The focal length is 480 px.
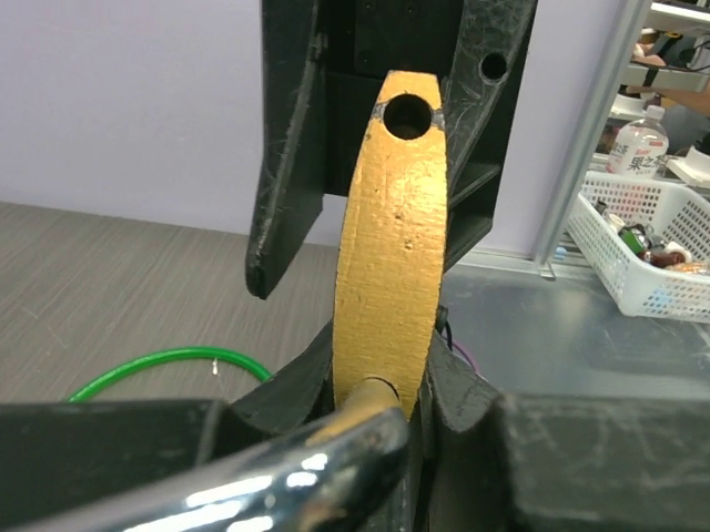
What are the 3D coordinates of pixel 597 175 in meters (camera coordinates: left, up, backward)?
(-0.462, 0.172, -0.882)

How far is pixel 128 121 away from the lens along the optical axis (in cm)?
72.9

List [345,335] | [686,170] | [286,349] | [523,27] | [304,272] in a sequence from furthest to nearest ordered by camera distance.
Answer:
[686,170] → [304,272] → [286,349] → [523,27] → [345,335]

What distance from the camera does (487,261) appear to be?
77.9 cm

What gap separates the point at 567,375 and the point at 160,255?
58.4cm

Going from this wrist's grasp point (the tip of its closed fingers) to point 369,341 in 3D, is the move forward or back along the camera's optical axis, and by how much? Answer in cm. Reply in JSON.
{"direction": "back", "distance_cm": 6.9}

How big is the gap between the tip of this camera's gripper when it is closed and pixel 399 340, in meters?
0.070

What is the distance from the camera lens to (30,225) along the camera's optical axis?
74.1 centimetres

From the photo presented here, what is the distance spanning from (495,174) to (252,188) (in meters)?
0.638

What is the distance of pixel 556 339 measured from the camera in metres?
0.636

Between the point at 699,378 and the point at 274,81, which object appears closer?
the point at 274,81

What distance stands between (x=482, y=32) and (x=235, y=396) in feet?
1.500

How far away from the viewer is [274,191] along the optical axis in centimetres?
14.1

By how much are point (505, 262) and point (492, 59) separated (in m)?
0.680

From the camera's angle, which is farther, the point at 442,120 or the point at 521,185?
the point at 521,185

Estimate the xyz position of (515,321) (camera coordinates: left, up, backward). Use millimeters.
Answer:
(-225, -79, -659)

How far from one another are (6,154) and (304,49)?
824 millimetres

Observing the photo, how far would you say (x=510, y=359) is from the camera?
59.6 cm

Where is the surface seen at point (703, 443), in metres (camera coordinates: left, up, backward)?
(-0.024, -0.012, -0.031)

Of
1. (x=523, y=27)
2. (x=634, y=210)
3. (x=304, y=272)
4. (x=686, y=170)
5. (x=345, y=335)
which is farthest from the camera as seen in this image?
(x=686, y=170)

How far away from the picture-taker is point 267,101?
150mm

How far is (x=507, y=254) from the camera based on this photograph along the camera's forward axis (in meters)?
0.799

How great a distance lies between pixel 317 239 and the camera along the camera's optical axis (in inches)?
31.22

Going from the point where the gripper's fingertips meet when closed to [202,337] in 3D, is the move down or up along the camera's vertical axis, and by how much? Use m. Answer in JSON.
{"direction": "down", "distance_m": 0.067}

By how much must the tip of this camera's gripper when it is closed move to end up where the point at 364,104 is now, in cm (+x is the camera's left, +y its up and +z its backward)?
(0.3, 7.9, -2.9)
